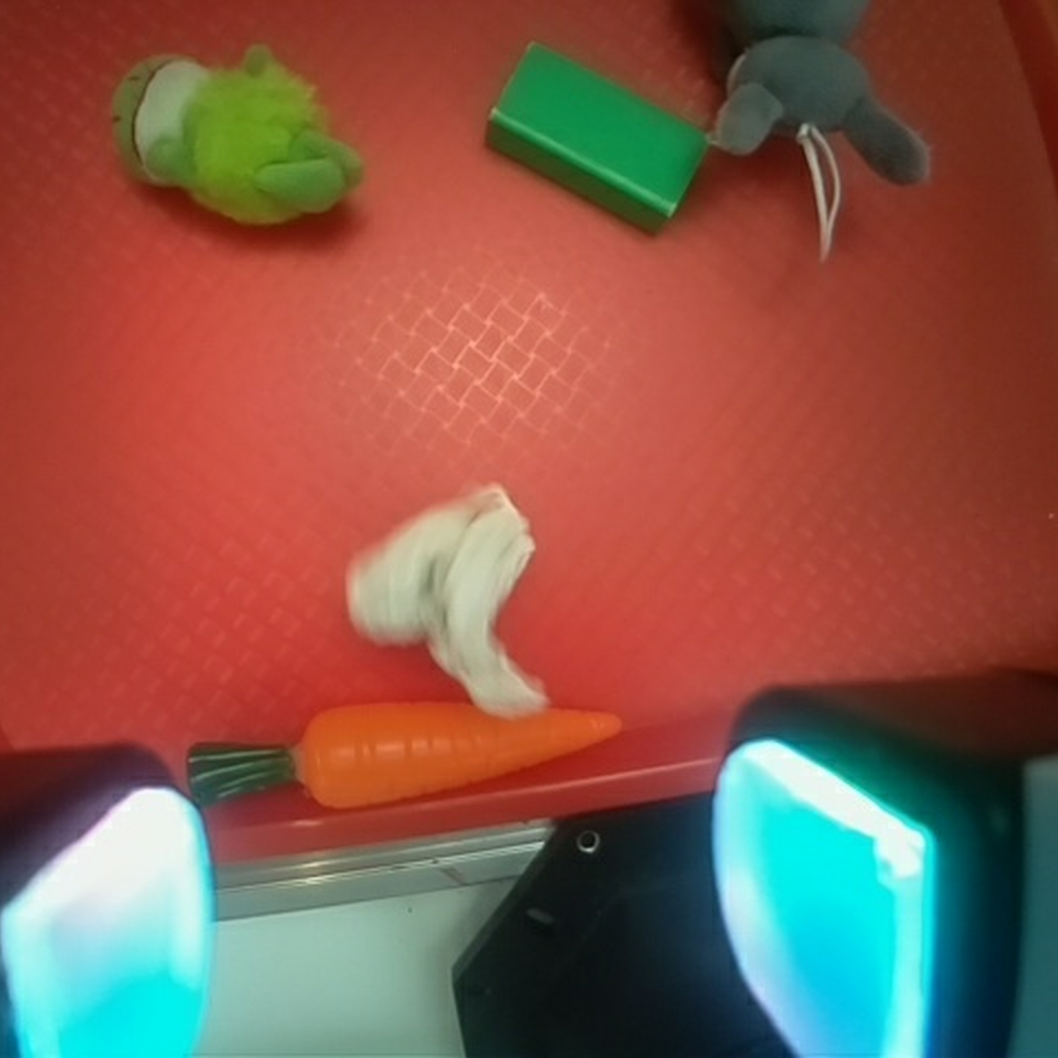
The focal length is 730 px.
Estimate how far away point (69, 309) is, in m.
0.213
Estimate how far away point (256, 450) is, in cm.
21.7
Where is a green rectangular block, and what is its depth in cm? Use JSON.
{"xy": [576, 126], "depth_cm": 20.3}
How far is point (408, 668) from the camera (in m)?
0.221
